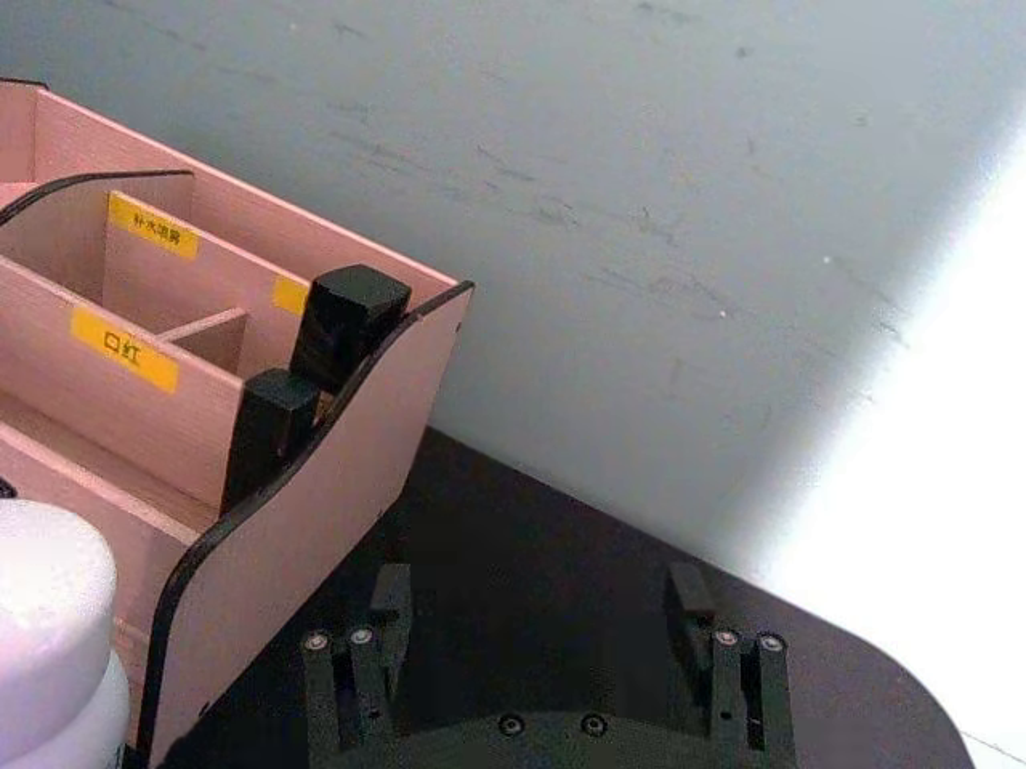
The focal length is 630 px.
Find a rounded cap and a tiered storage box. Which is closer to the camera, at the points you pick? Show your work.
Rounded cap: pixel (50, 640), depth ≈ 9.1 cm
Tiered storage box: pixel (303, 497), depth ≈ 22.3 cm
Compare the depths: 9.1 < 22.3
Answer: rounded cap
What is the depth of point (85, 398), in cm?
25.2
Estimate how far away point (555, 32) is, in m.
0.354
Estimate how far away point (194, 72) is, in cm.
41.9
